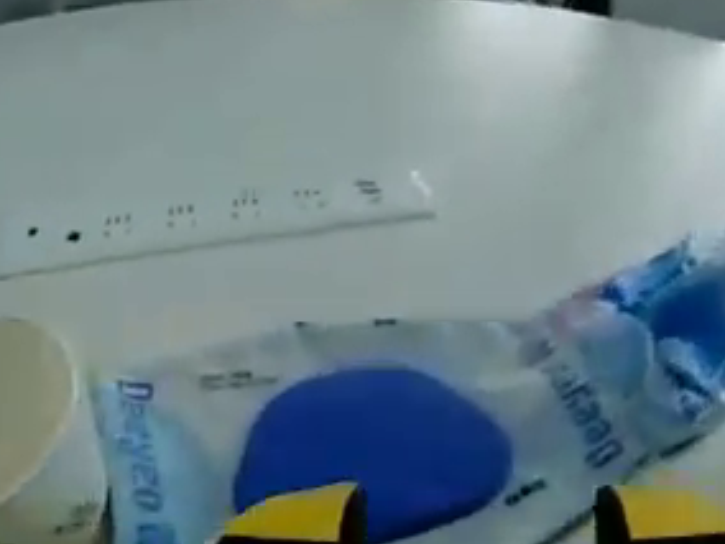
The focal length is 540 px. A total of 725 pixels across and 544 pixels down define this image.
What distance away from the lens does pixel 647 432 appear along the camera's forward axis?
21.2 cm

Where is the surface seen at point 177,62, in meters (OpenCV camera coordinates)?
(-0.208, -0.211, 0.525)

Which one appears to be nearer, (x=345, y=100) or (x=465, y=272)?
(x=465, y=272)

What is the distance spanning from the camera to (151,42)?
57.9 cm

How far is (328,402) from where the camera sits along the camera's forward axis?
0.23m

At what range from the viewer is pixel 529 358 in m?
0.25

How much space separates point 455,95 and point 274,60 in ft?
0.64

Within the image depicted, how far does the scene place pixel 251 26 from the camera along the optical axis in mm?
607

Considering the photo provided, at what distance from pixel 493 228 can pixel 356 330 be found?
4.69 inches

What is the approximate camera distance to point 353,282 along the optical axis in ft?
0.97

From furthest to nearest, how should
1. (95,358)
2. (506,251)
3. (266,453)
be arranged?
(506,251) → (95,358) → (266,453)

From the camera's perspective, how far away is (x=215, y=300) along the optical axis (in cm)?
28.7

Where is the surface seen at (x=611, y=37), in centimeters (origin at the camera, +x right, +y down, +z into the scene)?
(33.6, -33.3, 64.9)

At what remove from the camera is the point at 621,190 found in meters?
0.36

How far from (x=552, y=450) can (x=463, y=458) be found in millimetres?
41

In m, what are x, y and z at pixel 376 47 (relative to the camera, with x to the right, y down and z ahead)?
(0.006, -0.240, 0.552)

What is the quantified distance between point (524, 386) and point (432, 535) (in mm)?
85

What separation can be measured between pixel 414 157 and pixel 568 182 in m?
0.11

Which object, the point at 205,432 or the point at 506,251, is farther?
the point at 506,251

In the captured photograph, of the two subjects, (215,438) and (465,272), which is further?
(465,272)

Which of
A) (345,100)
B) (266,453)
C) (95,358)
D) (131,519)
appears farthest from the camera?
(345,100)

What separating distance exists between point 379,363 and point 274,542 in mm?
170

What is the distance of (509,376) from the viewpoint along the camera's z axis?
9.70 inches
